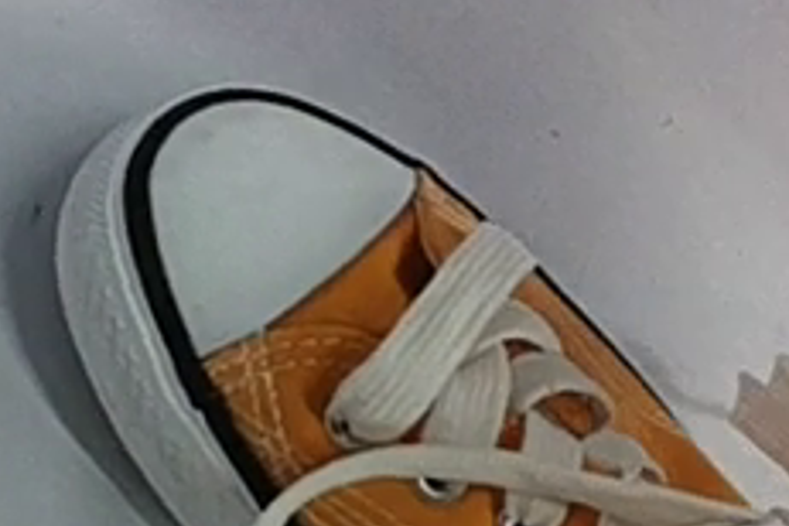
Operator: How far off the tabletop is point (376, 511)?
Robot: 1.6in
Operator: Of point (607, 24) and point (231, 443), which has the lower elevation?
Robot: point (607, 24)
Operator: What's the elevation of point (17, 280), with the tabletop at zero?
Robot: 0.0in
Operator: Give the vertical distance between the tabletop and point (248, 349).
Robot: 1.7in
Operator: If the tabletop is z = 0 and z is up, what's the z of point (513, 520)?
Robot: 1.9in
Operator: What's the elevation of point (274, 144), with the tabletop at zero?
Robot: 1.7in
